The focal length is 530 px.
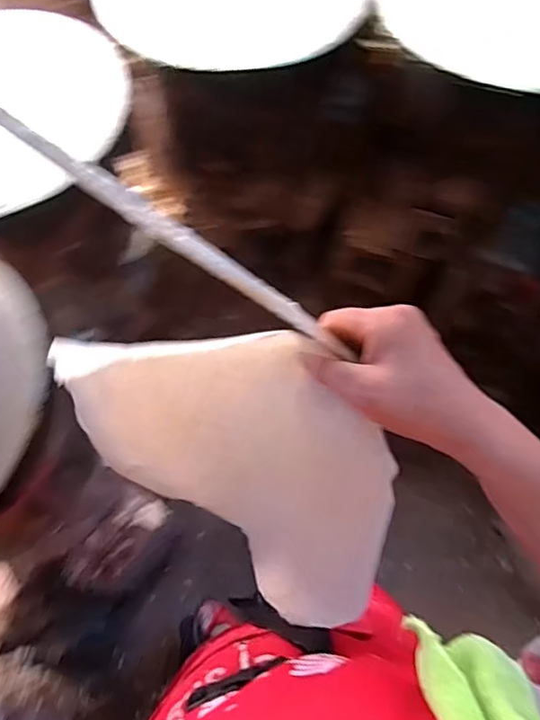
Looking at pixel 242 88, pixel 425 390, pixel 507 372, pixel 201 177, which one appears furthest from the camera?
pixel 507 372

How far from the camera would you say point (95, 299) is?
83.7 cm

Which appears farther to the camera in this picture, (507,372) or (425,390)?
(507,372)

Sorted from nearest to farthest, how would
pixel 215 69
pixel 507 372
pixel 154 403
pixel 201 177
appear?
pixel 154 403, pixel 215 69, pixel 201 177, pixel 507 372

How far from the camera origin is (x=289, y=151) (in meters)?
0.937

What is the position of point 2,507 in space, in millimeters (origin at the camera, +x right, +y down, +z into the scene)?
(-265, 146, 512)

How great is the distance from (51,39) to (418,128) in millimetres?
564

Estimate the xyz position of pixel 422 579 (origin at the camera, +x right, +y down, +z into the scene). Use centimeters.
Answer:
(31.1, 44.9, 112.1)

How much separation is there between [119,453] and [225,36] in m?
0.605

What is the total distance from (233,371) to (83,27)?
614 mm

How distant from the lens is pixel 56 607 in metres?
1.061

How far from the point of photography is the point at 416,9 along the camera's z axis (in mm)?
764

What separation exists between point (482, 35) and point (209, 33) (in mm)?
378

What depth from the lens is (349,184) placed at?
983mm

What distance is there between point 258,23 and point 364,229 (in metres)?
0.401

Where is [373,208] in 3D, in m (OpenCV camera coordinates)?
(0.189, -0.280, 0.996)

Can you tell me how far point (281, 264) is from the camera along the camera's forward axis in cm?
115.5

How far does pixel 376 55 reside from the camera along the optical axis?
81.9cm

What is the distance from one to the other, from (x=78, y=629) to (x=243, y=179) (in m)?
0.887

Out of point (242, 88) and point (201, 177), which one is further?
point (201, 177)

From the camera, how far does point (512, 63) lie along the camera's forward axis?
73.3 cm

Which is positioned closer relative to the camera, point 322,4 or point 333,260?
point 322,4

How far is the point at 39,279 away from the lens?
727mm
